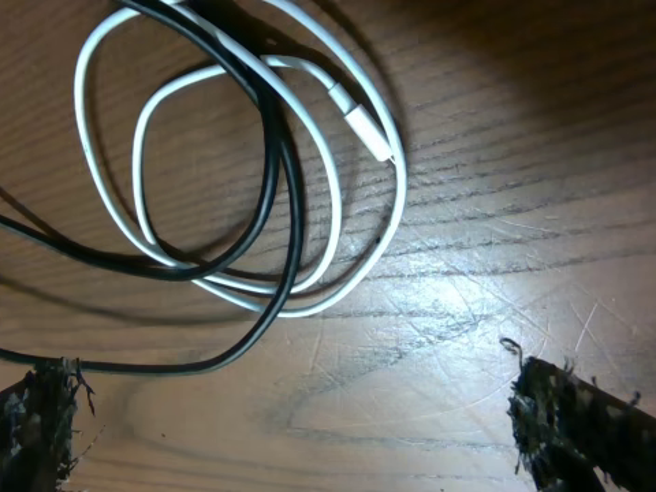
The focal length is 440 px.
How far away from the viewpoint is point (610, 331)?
0.15m

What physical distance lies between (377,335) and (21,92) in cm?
15.7

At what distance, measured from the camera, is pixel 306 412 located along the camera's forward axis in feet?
0.63

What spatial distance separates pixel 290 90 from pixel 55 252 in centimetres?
12.9

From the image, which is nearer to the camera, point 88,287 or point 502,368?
point 502,368

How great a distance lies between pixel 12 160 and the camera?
163mm

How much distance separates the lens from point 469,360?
161mm

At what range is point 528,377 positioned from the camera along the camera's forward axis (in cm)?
9.5

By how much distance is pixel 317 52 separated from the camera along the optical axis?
124 millimetres

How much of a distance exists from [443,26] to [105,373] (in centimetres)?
20.7

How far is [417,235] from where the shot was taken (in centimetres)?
14.4

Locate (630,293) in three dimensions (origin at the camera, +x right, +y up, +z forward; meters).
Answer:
(0.088, -0.014, 0.139)

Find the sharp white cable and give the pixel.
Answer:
[362, 130]

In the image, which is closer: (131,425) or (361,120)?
(361,120)

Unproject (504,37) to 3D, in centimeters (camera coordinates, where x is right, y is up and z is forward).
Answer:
(4.4, 5.2, 11.5)

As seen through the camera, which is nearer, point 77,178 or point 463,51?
point 463,51

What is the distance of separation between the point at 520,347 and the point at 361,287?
56mm

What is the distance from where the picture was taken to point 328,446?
0.652 feet
